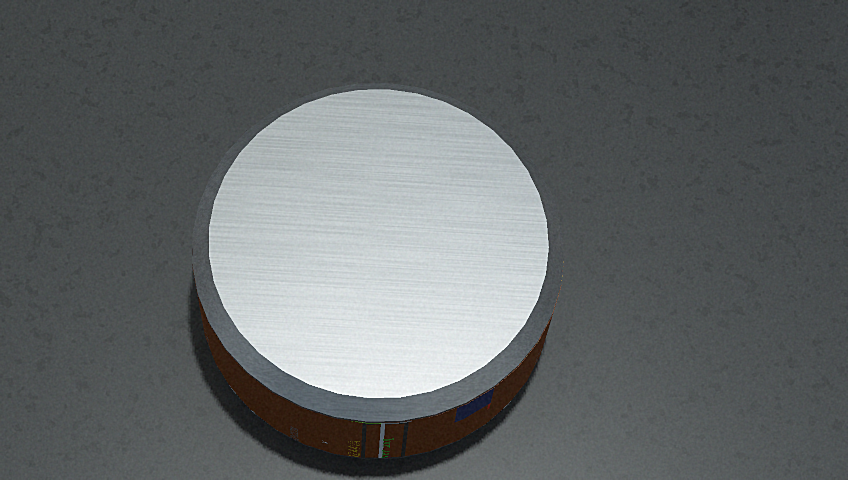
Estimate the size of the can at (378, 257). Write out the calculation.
Actual size: about 8.8 cm
Edge pixels: (378, 83), (378, 458)
Apparent size = 458 - 83 = 375 px
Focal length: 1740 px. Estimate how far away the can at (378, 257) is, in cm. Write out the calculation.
Distance from the camera = focal length * actual size / apparent size = 1740 * 8.8 / 375 = 40.8 cm
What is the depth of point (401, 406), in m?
0.378
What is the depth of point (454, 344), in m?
0.383
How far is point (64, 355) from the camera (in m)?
0.415
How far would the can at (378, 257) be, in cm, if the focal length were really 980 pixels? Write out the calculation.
Distance from the camera = focal length * actual size / apparent size = 980 * 8.8 / 375 = 23.0 cm
